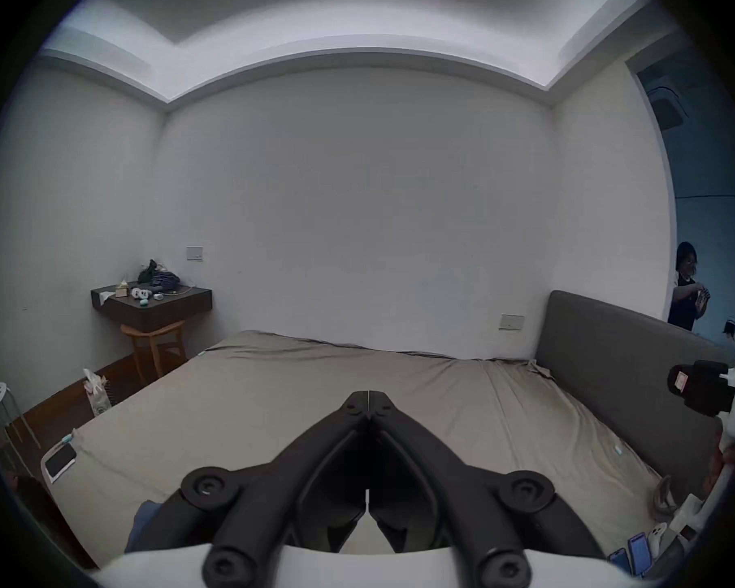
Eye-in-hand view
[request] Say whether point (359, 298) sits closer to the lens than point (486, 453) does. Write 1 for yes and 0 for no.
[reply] 0
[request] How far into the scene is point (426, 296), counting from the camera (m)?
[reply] roughly 1.29 meters
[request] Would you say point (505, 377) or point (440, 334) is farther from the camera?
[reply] point (440, 334)
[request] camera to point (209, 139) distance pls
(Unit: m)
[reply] roughly 1.21 meters
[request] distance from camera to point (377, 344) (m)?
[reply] roughly 1.36 meters
